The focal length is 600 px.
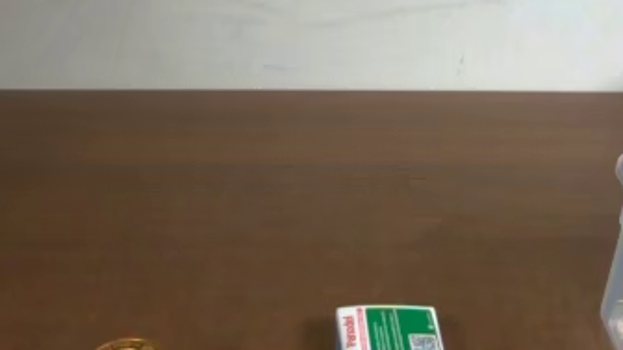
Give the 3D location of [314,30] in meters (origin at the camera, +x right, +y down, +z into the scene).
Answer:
(0.003, -0.145, 0.603)

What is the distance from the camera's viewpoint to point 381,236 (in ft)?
1.360

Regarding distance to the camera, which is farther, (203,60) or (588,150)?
(203,60)

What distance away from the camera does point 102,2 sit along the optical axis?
0.594 meters

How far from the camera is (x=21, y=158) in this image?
51.3 cm

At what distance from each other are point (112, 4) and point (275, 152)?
236 mm

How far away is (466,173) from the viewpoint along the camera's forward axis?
48.7cm

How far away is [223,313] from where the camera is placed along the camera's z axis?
0.349m

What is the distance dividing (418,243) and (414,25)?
0.903 ft

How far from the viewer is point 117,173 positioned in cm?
49.0

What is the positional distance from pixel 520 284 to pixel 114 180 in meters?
0.311

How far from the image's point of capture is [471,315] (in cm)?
34.6

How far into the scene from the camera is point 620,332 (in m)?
0.324

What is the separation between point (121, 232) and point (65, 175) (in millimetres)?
103

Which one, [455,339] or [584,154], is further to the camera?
[584,154]

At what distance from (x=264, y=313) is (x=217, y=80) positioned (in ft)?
1.125

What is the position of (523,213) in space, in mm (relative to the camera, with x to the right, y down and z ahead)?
(155, 28, 436)

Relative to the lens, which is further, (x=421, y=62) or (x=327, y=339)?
(x=421, y=62)

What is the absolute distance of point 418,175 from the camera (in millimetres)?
484

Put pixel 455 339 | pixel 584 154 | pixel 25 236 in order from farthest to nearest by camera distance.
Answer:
pixel 584 154, pixel 25 236, pixel 455 339

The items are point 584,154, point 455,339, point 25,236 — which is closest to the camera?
point 455,339

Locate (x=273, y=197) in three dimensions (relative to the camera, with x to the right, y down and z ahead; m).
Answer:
(-0.028, 0.017, 0.458)

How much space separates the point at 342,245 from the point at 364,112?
0.215m
